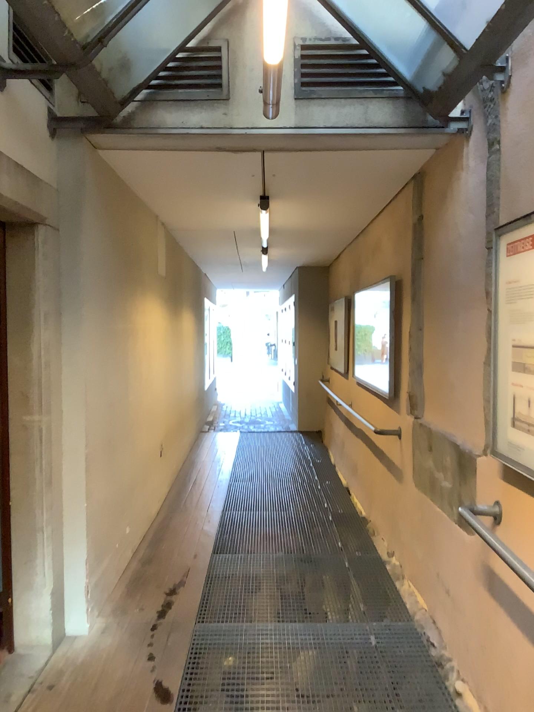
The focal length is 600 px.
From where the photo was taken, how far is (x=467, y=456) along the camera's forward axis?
2.86 meters

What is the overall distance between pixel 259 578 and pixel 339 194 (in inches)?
106

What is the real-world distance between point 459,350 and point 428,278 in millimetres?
829

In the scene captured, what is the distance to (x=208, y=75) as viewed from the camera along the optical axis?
9.95 feet

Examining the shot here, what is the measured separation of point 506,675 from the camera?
7.09 feet

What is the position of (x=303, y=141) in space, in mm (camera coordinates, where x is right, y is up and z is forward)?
(179, 1084, 3041)

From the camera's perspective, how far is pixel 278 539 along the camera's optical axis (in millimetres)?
4500

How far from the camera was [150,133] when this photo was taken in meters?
3.02

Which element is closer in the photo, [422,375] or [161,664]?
[161,664]

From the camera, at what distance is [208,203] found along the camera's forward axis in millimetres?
4539

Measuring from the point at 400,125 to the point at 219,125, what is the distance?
91 cm

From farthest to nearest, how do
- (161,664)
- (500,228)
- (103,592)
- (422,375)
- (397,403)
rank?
(397,403), (422,375), (103,592), (161,664), (500,228)

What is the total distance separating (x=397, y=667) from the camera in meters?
2.81

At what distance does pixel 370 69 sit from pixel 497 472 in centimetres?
205

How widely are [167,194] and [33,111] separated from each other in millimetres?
1669

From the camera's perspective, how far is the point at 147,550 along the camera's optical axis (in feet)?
13.9

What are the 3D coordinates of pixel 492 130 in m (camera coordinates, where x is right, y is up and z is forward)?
(0.92, 0.92, 2.45)

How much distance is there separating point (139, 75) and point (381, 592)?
125 inches

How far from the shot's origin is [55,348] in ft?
9.71

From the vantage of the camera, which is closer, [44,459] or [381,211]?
[44,459]

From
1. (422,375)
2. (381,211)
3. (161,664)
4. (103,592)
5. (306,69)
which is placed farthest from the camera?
(381,211)

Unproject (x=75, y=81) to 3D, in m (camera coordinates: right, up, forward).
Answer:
(-0.84, 1.19, 2.59)

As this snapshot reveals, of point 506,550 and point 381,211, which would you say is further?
point 381,211
